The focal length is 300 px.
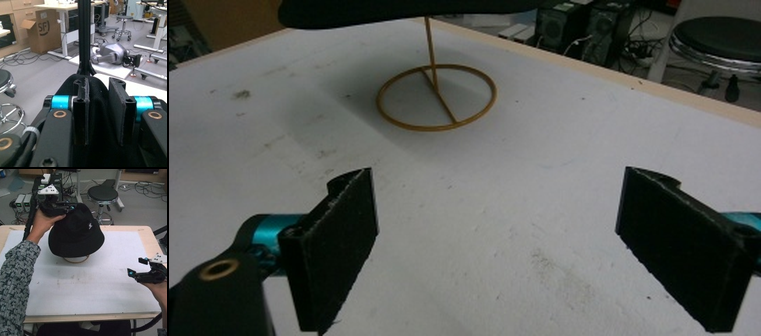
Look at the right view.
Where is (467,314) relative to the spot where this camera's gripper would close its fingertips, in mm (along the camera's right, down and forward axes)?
(-7, 93, 94)

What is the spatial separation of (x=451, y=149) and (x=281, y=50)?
41.3cm

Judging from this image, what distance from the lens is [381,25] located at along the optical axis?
1.947ft

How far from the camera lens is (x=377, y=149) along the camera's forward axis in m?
0.332

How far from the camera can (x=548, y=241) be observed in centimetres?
24.3

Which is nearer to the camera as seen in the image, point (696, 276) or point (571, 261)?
point (696, 276)

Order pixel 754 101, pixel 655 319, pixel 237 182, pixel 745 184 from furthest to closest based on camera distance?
1. pixel 754 101
2. pixel 237 182
3. pixel 745 184
4. pixel 655 319

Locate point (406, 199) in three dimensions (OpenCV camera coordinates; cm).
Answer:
(-5.3, 2.9, 28.0)

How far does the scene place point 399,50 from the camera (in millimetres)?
507

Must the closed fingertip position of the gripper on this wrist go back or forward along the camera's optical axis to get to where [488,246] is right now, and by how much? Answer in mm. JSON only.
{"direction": "forward", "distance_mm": 130}

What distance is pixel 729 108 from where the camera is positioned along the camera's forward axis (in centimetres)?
37.7

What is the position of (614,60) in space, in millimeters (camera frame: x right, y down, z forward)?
(859, -608, 1723)

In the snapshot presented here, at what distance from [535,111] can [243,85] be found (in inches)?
16.81

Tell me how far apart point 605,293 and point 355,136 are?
0.291 meters

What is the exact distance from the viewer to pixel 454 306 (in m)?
0.210

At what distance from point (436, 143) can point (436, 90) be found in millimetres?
104

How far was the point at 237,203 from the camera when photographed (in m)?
0.284

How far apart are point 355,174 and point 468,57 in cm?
42.7

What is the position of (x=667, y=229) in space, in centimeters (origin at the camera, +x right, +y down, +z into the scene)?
(5.3, 1.6, 7.9)

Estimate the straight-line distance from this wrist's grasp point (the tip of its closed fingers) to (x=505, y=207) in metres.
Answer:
0.161

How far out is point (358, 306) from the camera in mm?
213

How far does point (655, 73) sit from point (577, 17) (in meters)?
0.489

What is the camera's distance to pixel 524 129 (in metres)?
0.345

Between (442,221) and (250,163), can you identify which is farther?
(250,163)

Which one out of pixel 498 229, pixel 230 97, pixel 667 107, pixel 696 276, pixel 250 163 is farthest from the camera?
pixel 230 97

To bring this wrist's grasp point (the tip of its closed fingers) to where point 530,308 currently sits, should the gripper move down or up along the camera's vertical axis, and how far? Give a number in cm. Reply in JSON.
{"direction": "down", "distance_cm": 9.0}
